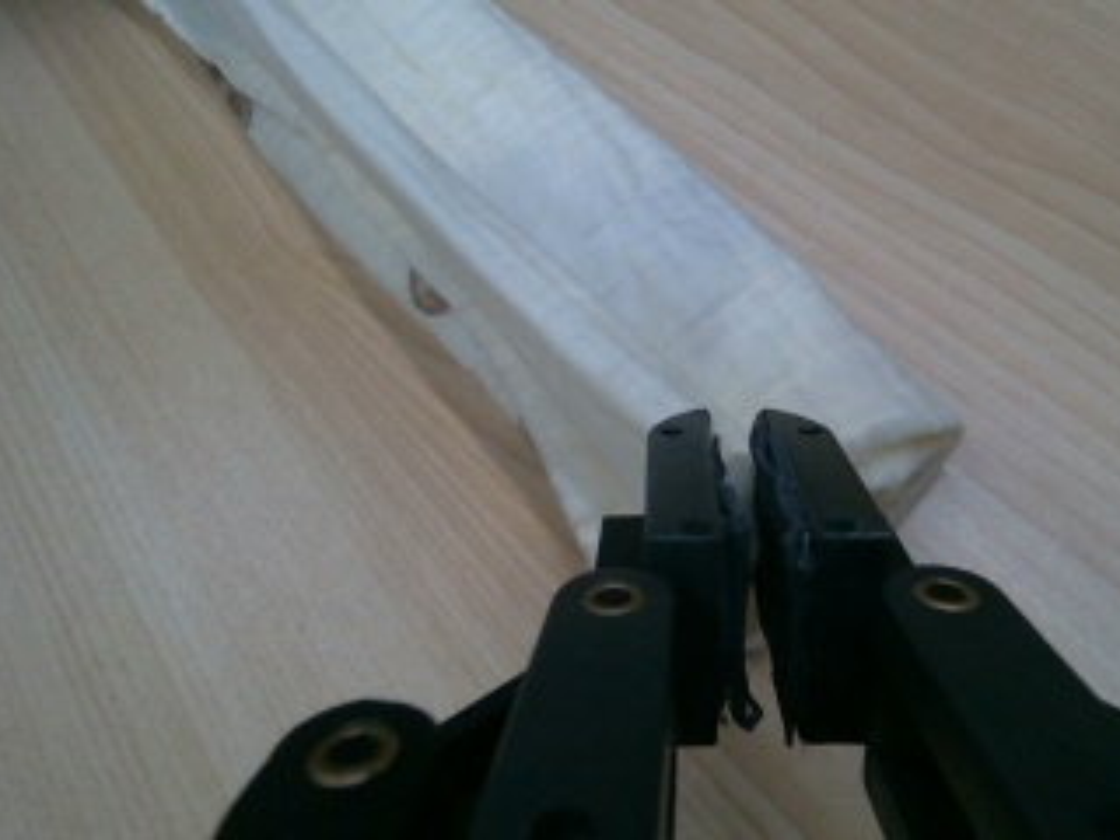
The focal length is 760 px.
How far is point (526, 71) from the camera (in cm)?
18.2
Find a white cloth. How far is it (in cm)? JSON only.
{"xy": [463, 159], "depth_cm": 17.3}
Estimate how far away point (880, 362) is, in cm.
13.0
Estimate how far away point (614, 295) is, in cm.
14.6
